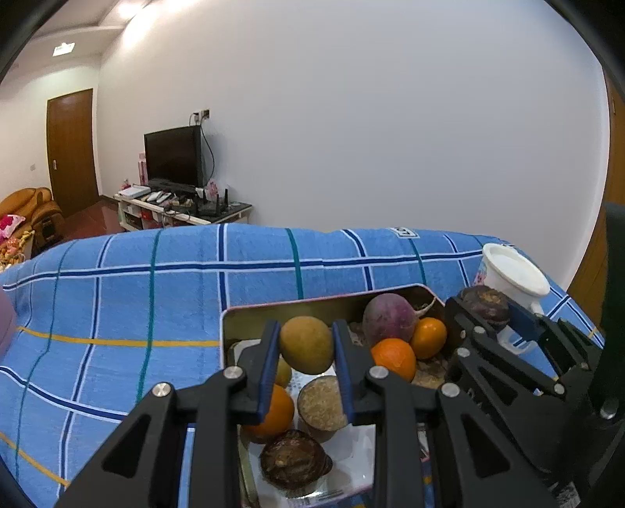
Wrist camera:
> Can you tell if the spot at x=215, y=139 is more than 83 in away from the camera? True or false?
False
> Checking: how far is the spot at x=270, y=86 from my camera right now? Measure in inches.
Around 40.7 in
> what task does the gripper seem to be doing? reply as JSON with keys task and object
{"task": "picking up or placing an item at the tray", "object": "round yellowish-brown fruit"}
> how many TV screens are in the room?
There is one TV screen.
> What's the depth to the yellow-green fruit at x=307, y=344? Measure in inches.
Around 3.9 in
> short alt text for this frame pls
Gripper over a tray of produce
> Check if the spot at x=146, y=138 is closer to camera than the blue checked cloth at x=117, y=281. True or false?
False
